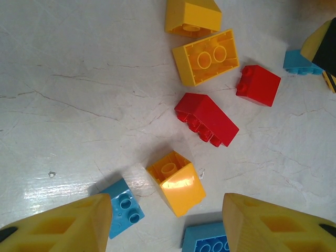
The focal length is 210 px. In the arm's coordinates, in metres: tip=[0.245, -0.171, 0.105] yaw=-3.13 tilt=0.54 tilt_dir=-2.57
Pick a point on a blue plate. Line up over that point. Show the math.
Blue plate: at (207, 239)
Spot straight below the gripper: (118, 152)
Error right in the image ≈ 0.078 m
Error up in the image ≈ -0.094 m
Image right, in the arm's axes = (cos(yaw), sin(yaw)) = (cos(-3.13), sin(-3.13)) = (-1.000, -0.012)
Image up, in the arm's axes = (-sin(yaw), cos(yaw)) = (0.012, -1.000)
Move = error right × image right + error up × image up = 0.078 × (-1.000, -0.012) + (-0.094) × (0.012, -1.000) = (-0.079, 0.093) m
Target = tip + move = (0.245, -0.171) + (-0.079, 0.093) = (0.166, -0.078) m
Length of the move = √((-0.079)² + 0.093²) = 0.122 m
Lined up to begin with (within 0.02 m)? 0.122 ≥ 0.02, so no
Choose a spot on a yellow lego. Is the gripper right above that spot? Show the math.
Yellow lego: at (175, 183)
Spot straight below the gripper: (118, 152)
Error right in the image ≈ 0.037 m
Error up in the image ≈ -0.022 m
Image right, in the arm's axes = (cos(yaw), sin(yaw)) = (cos(-3.13), sin(-3.13)) = (-1.000, -0.012)
Image up, in the arm's axes = (-sin(yaw), cos(yaw)) = (0.012, -1.000)
Move = error right × image right + error up × image up = 0.037 × (-1.000, -0.012) + (-0.022) × (0.012, -1.000) = (-0.037, 0.022) m
Target = tip + move = (0.245, -0.171) + (-0.037, 0.022) = (0.208, -0.149) m
Length of the move = √((-0.037)² + 0.022²) = 0.043 m
Lined up (within 0.02 m)? 0.043 ≥ 0.02, so no
